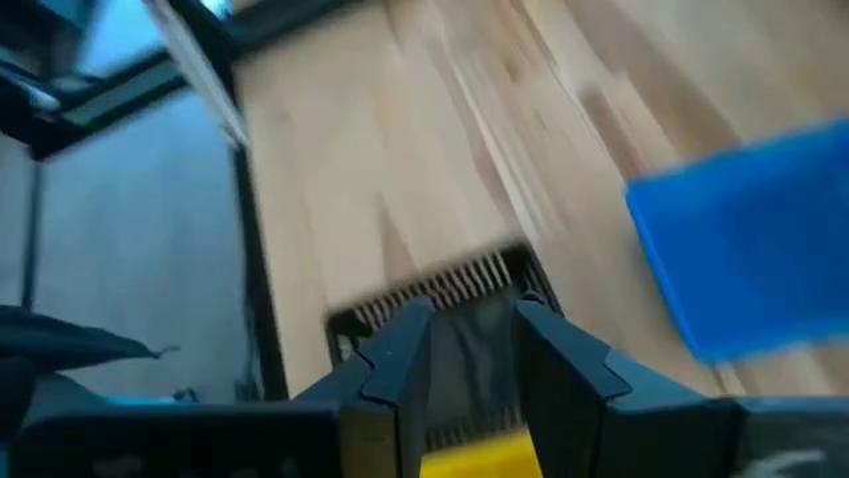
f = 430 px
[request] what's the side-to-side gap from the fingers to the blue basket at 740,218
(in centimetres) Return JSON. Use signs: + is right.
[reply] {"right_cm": 20.6}
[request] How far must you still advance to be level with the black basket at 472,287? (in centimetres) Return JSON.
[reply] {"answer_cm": 20.4}
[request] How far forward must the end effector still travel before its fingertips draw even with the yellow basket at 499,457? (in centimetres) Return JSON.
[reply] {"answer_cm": 9.3}
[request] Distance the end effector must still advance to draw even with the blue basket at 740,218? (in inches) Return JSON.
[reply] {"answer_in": 7.6}
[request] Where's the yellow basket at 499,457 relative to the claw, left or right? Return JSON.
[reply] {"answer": "right"}
